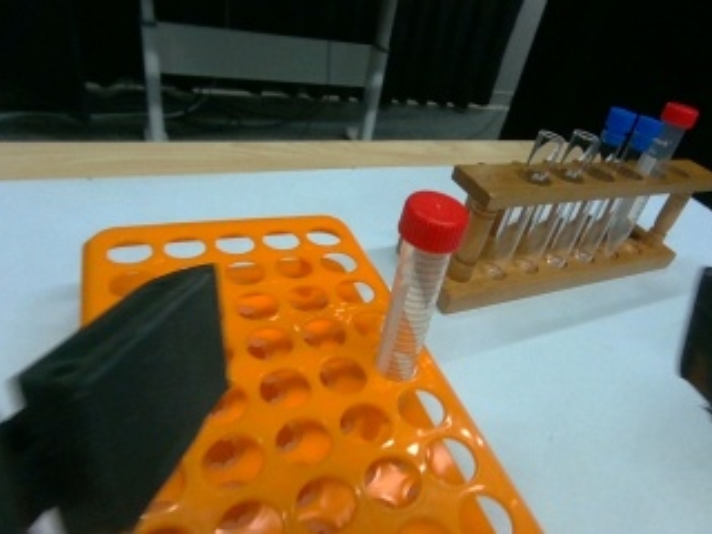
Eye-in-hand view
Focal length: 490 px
### To move the wooden rack located at <572, 190> closer to the middle of the picture, which way would it have to go, left or right?
left

### If only the right half of the picture were kept, would the part of the wooden rack located at <572, 190> be cropped out?
no

